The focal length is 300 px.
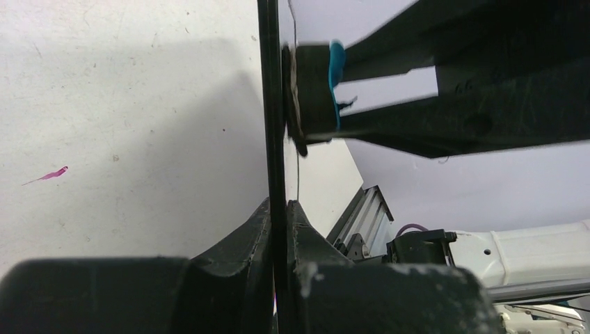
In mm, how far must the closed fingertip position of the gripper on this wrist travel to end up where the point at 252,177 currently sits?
204

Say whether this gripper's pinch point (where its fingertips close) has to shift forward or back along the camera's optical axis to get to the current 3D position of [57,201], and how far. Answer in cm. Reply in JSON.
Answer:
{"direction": "forward", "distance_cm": 3.3}

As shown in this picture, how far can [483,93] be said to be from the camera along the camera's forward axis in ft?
0.343

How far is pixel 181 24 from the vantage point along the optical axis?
337 millimetres

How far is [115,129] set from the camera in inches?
9.06

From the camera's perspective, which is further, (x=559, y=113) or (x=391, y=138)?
(x=391, y=138)

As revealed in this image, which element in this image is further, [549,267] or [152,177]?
[549,267]

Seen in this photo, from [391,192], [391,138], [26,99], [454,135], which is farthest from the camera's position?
[391,192]

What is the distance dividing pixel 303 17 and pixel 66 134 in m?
0.557

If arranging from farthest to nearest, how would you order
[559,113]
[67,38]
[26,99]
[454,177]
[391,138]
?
1. [454,177]
2. [67,38]
3. [26,99]
4. [391,138]
5. [559,113]

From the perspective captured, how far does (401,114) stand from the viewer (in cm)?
12.4

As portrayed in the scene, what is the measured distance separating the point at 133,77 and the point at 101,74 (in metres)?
0.027

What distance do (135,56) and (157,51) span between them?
0.029 m

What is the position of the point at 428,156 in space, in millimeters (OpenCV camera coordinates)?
(74, -8, 165)

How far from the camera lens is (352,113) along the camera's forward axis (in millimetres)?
135

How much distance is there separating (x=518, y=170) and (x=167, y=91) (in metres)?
0.636

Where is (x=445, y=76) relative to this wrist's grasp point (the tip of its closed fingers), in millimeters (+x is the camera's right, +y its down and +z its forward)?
(85, -67, 8)

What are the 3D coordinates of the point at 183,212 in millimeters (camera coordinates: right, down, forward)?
(-93, 35, 255)

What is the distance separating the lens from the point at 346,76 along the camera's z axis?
5.96 inches

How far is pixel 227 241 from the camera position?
9.2cm

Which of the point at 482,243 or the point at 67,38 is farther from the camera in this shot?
the point at 482,243

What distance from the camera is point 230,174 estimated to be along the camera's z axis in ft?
1.046

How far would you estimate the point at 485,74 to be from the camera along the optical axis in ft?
0.436

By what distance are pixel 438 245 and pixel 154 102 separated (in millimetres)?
341

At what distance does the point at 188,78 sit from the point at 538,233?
16.43 inches

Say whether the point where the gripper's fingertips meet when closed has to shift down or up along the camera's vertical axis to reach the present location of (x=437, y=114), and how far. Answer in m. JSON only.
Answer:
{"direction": "up", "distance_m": 0.039}

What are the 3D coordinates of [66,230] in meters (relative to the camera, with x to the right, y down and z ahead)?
(-0.138, 0.036, 0.182)
